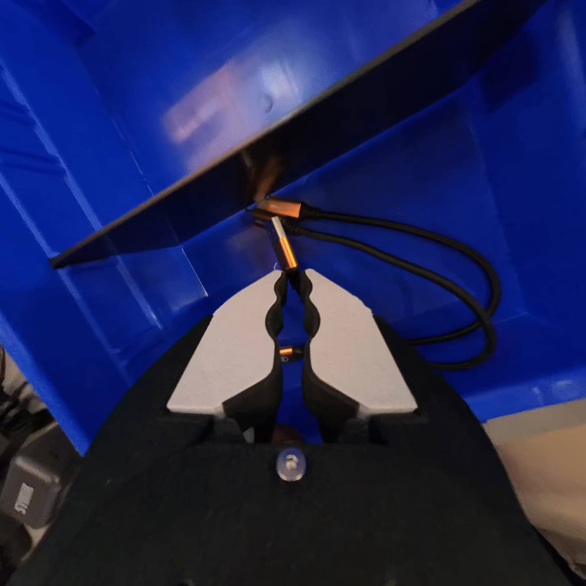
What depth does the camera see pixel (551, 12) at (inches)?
That's 3.1 inches.
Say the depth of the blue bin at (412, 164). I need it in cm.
I'd estimate 13.6 centimetres.
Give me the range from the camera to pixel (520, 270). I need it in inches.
5.3 inches, roughly.
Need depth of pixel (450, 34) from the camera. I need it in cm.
It's roughly 6.9 centimetres from the lens.
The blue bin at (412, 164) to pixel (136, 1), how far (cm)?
It's about 17.9 centimetres.
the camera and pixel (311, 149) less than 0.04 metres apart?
no
